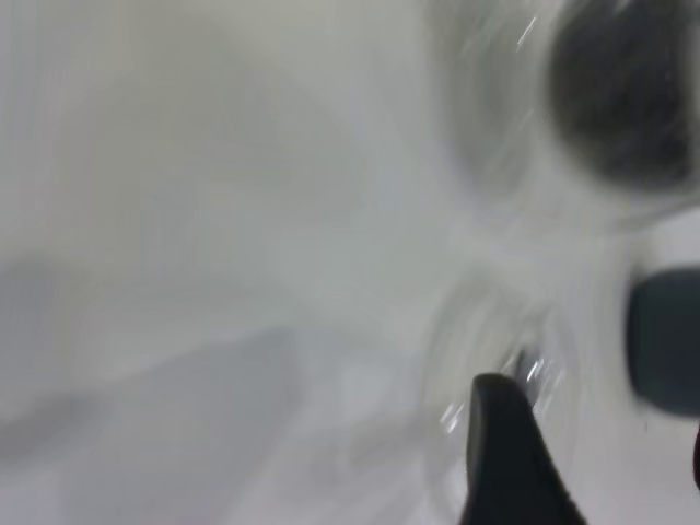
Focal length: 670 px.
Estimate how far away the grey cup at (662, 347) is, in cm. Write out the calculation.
Real size ≈ 8.6 cm
Edge pixels: (662, 271), (662, 410)
Size in the image = 410 - 271 = 139 px
Distance from the camera = focal length · real size / size in the image = 670 · 8.6 / 139 = 41.5 cm
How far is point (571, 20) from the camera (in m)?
0.21
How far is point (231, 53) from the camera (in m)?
0.15
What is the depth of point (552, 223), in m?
0.31
